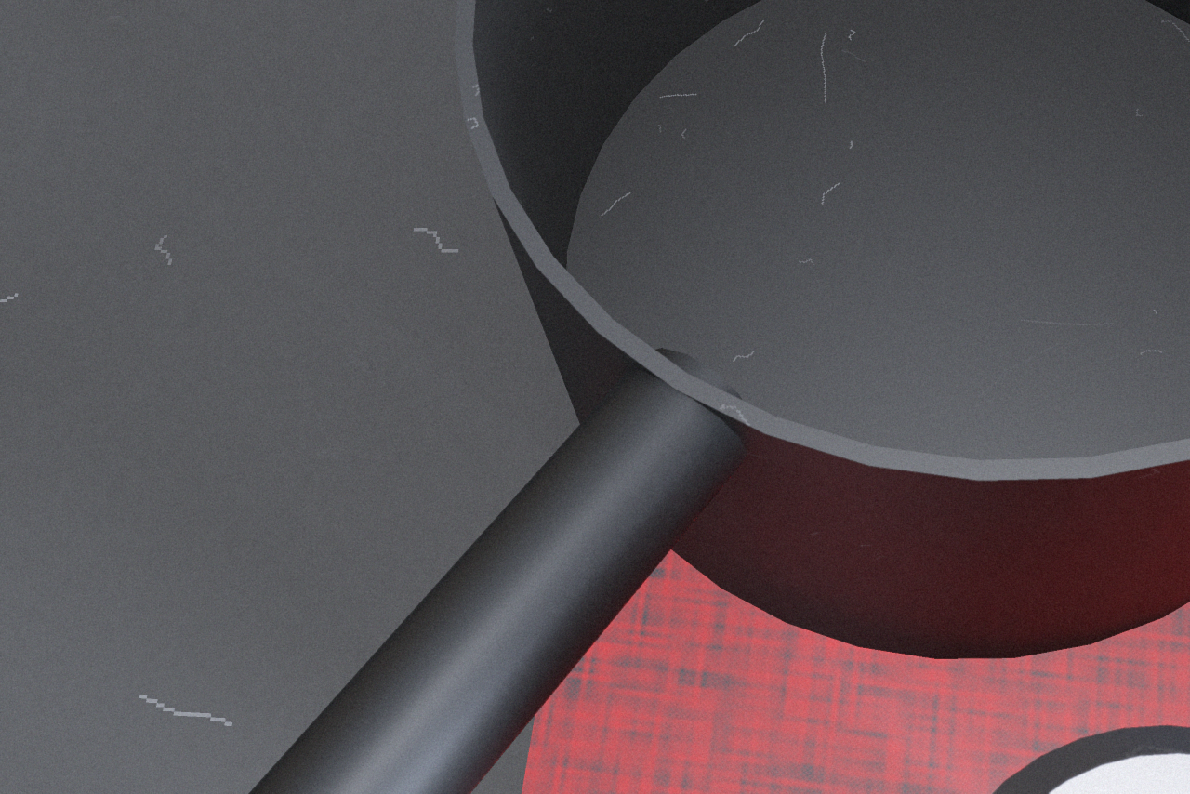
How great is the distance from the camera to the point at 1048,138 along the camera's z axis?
13.94 inches

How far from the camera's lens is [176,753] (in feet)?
1.065

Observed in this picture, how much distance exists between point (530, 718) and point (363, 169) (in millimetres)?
185

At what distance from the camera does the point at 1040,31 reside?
0.366 metres

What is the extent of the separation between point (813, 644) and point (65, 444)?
163 millimetres

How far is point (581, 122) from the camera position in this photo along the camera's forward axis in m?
0.350

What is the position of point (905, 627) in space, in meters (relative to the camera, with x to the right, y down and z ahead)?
(0.055, 0.041, 0.299)

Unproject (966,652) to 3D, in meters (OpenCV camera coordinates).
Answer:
(0.069, 0.047, 0.309)

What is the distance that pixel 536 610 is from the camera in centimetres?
22.1

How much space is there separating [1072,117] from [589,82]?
0.103 metres

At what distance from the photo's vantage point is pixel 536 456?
342 millimetres

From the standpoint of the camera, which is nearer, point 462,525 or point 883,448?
point 883,448

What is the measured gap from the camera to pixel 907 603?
0.286 m

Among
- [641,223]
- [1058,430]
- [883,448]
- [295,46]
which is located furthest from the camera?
[295,46]

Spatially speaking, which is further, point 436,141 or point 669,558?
point 436,141

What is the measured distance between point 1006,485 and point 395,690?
8.7cm

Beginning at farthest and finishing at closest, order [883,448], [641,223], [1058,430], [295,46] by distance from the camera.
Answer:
[295,46] → [641,223] → [1058,430] → [883,448]

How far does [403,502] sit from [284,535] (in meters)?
0.025

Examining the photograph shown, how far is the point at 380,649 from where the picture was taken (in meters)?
0.223

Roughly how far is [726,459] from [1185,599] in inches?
4.52

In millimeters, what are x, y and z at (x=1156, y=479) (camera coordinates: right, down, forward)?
(77, 11, 231)

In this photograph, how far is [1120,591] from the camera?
0.281 metres

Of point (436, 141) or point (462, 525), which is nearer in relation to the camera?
point (462, 525)
